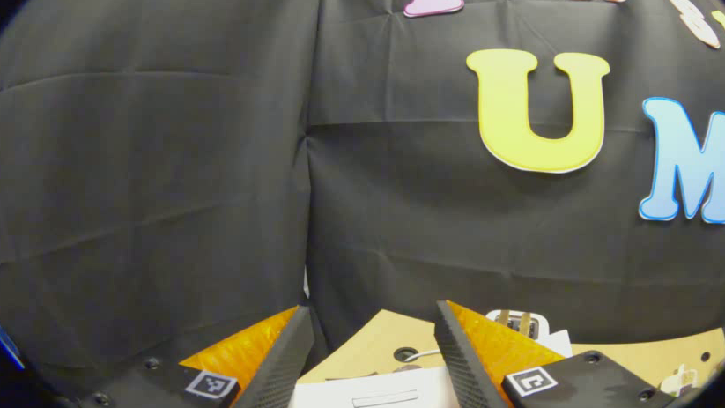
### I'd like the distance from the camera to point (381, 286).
0.880 meters.

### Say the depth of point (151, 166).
0.533 meters.

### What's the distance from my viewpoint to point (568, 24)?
0.428 meters.

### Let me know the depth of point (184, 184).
0.606 meters.

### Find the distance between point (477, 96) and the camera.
0.627 meters.

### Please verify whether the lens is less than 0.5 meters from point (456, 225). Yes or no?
No.

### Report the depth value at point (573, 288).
0.553 meters.

